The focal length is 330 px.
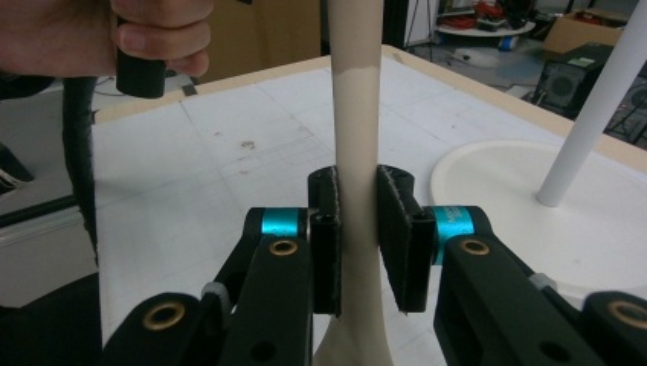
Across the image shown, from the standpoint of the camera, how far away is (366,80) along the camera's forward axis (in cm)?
8.8

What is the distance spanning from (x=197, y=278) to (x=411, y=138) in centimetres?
28.9

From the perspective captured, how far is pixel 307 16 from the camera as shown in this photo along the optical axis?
1910mm

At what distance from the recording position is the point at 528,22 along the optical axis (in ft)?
9.603

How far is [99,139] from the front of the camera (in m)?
0.432

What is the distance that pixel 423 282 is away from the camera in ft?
0.259

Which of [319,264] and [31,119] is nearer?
[319,264]

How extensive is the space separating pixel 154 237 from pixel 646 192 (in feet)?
1.477

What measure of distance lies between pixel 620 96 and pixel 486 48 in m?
3.037

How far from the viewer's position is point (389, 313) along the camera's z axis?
0.764ft

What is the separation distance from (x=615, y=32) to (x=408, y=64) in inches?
86.55

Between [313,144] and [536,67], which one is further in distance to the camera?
[536,67]

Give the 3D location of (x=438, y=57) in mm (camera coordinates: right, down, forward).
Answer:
(935, -1017, 2679)

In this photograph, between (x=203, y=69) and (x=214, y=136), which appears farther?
(x=214, y=136)

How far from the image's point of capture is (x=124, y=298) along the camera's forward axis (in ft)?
0.814

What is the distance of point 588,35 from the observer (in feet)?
7.105

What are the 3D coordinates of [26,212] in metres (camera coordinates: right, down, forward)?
(-1.151, 0.117, 1.278)
